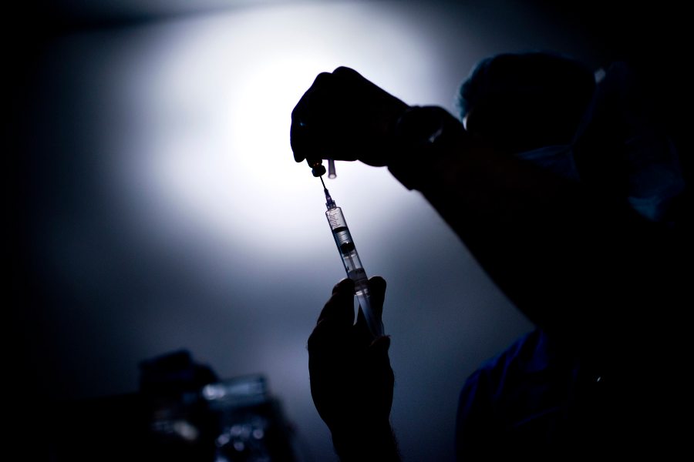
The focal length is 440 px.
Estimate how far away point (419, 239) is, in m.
0.64
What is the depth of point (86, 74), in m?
0.64
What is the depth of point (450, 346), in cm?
61.0
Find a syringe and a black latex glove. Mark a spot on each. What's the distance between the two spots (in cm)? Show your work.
Syringe: at (352, 262), depth ≈ 43.7 cm
Black latex glove: at (345, 119), depth ≈ 36.6 cm
Offset in the image plane ≈ 12.5 cm
Depth offset = 43.7 - 36.6 = 7.1 cm
Straight-line distance = √(offset in the image plane² + depth offset²) = √(12.5² + 7.1²) = 14.4 cm
